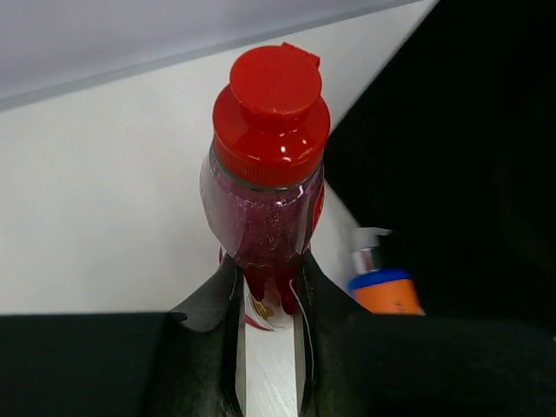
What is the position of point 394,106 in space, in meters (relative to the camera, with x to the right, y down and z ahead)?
(0.083, -0.076, 0.242)

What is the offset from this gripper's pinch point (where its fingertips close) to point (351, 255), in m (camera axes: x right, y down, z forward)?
(0.076, 0.026, 0.201)

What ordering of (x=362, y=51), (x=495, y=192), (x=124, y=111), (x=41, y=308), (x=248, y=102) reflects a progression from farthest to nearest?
(x=362, y=51), (x=124, y=111), (x=41, y=308), (x=495, y=192), (x=248, y=102)

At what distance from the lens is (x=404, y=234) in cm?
30.9

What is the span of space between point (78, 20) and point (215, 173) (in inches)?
13.06

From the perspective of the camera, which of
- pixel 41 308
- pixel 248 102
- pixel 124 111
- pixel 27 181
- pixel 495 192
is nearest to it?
pixel 248 102

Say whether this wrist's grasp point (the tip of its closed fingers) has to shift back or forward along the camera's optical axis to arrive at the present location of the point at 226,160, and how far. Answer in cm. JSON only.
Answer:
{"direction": "back", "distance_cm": 6.5}

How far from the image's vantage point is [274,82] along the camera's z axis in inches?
2.84

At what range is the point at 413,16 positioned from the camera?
20.56 inches

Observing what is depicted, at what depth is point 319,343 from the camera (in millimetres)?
61

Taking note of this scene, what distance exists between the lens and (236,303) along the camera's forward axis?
3.41 inches

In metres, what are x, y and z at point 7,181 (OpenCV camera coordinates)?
(-0.262, -0.029, 0.322)

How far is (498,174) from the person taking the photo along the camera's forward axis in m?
0.206

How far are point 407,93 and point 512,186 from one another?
0.288ft

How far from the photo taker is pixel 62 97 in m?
0.368

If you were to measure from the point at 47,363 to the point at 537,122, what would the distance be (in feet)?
0.723

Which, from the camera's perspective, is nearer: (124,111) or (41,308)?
(41,308)

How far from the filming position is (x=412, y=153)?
25.2 cm

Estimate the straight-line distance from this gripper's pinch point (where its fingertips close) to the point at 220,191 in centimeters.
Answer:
6.0

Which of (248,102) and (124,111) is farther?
(124,111)

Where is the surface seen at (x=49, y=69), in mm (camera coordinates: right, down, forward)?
(-238, -147, 346)

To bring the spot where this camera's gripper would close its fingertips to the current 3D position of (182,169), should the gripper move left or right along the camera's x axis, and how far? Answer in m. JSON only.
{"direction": "left", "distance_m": 0.100}

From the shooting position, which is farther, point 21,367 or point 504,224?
point 504,224

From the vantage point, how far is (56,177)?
1.089 feet

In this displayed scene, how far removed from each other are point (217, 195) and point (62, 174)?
309mm

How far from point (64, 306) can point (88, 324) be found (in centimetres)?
31.4

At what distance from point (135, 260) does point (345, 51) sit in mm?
380
